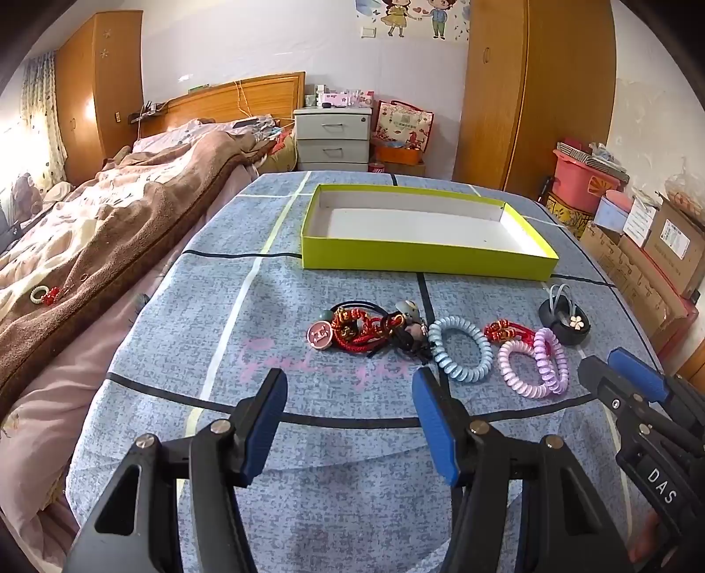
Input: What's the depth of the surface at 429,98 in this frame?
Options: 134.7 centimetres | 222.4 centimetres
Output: 134.7 centimetres
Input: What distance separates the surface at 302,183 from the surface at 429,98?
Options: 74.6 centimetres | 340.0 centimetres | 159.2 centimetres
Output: 159.2 centimetres
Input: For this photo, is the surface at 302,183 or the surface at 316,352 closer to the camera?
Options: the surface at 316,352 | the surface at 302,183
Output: the surface at 316,352
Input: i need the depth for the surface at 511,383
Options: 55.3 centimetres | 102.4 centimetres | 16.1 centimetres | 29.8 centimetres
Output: 16.1 centimetres
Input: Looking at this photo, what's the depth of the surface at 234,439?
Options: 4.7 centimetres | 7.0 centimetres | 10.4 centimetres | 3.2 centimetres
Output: 7.0 centimetres
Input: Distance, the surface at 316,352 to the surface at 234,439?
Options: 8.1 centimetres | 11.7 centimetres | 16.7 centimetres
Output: 11.7 centimetres
